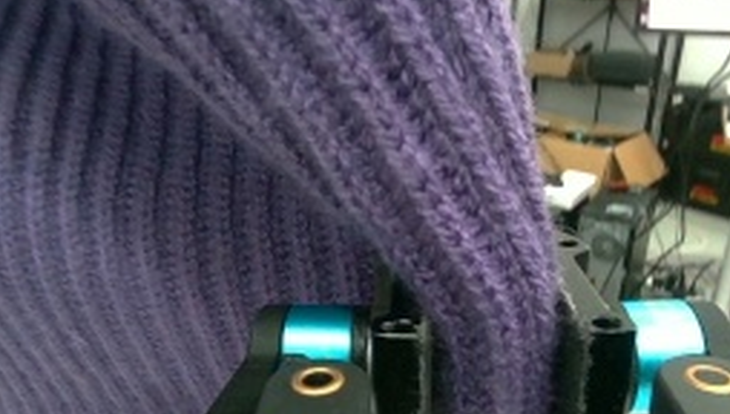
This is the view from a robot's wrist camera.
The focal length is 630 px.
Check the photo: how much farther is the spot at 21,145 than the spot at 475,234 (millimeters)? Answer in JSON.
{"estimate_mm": 22}
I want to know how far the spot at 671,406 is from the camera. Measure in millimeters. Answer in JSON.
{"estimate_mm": 63}
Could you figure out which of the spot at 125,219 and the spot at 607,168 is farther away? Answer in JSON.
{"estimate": "spot at 607,168"}
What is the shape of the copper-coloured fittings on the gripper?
The copper-coloured fittings are round rings.
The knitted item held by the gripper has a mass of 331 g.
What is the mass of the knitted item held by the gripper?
The knitted item has a mass of 331 g.
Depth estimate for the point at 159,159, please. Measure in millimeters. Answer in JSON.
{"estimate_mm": 97}
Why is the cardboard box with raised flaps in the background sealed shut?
It is not sealed; it is open.
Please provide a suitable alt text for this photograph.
A robotic gripper holds a fold of ribbed purple knit fabric in a cluttered room.
